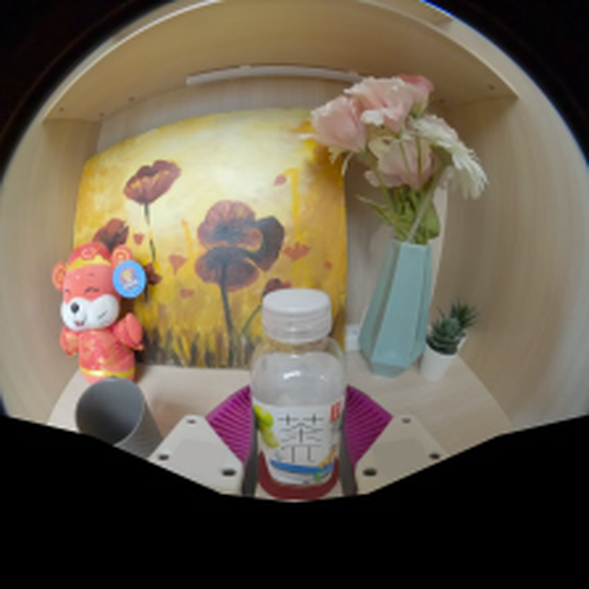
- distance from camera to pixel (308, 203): 0.295m
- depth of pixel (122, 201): 0.266m
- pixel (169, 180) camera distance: 0.270m
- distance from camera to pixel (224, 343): 0.321m
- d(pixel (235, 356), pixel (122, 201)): 0.314m
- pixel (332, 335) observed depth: 0.334m
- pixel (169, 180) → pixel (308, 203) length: 0.210m
